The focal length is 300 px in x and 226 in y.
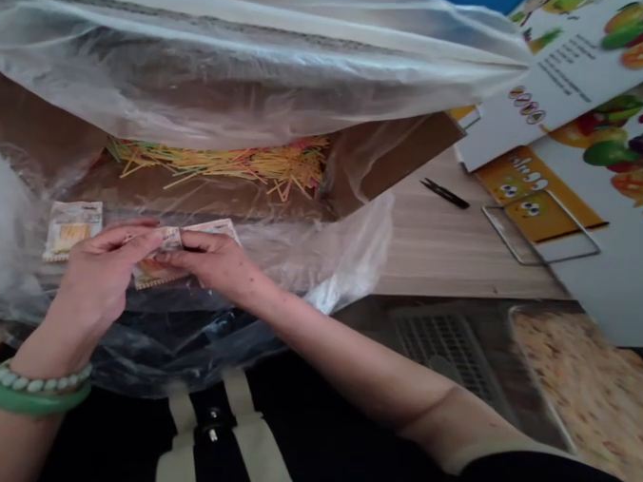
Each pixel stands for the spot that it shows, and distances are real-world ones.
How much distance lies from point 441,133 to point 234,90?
226 millimetres

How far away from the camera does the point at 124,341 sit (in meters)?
0.347

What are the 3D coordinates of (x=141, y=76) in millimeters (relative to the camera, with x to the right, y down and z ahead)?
(-84, -106, 112)

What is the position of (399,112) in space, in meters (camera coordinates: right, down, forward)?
(0.054, -0.119, 0.213)

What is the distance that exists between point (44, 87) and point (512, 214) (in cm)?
77.6

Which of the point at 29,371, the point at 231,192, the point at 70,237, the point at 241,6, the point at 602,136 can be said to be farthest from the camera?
the point at 602,136

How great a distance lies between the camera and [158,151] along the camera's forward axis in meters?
0.403

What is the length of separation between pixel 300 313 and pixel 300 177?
29.2cm

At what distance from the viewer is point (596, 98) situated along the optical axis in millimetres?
527

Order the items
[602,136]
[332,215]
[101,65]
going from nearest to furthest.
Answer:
[101,65] → [332,215] → [602,136]

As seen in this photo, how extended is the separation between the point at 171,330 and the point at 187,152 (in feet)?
1.175

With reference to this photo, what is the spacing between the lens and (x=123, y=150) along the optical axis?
37.4 centimetres

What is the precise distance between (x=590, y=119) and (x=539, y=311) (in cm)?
64.4

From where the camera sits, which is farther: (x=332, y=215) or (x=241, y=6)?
(x=332, y=215)

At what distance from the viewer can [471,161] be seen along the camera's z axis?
28.47 inches

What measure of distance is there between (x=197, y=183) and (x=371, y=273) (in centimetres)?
29.5

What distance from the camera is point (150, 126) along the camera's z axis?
0.464ft

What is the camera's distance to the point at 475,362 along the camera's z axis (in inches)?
39.55

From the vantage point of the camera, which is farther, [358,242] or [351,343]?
[358,242]

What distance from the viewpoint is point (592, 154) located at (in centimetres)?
57.9

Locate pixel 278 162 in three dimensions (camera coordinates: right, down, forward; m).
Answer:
(-0.069, -0.175, 0.481)

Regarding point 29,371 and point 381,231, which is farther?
point 381,231

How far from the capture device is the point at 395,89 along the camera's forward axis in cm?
18.3
